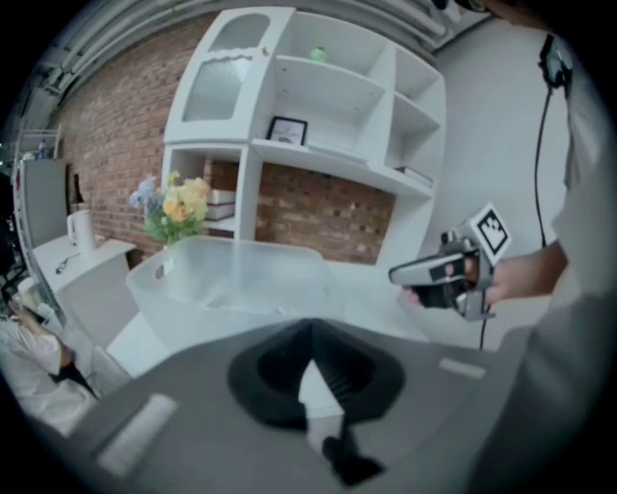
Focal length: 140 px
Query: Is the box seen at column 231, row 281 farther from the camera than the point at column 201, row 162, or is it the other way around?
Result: The point at column 201, row 162.
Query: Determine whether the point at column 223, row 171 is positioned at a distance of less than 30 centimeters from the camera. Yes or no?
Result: No.
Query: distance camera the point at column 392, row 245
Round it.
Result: Approx. 71 centimeters.
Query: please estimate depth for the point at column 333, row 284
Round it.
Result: Approx. 27 centimeters.
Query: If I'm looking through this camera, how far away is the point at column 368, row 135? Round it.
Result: Approx. 44 centimeters.
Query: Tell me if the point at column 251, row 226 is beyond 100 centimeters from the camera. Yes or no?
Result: No.
